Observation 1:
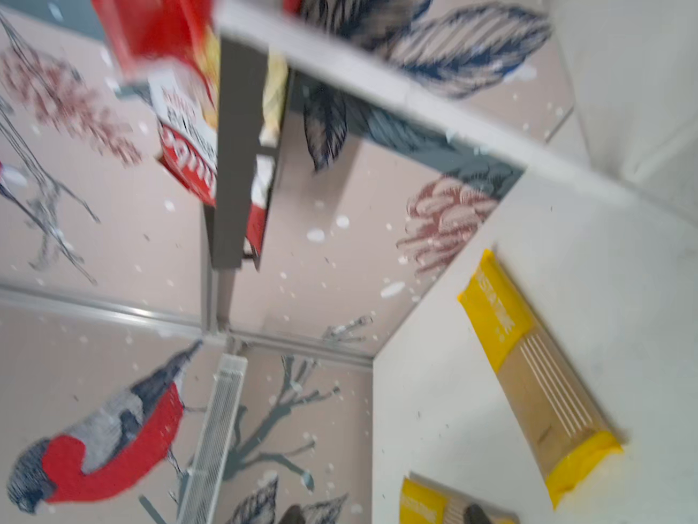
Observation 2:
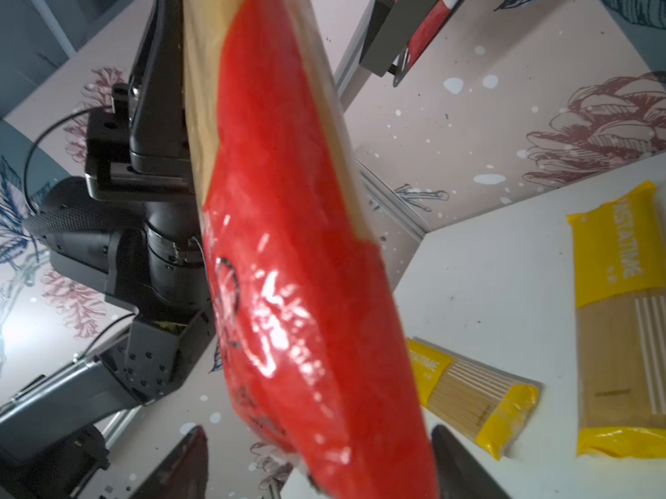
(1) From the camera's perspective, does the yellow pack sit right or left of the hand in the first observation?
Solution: Right
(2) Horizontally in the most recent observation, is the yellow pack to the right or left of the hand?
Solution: Right
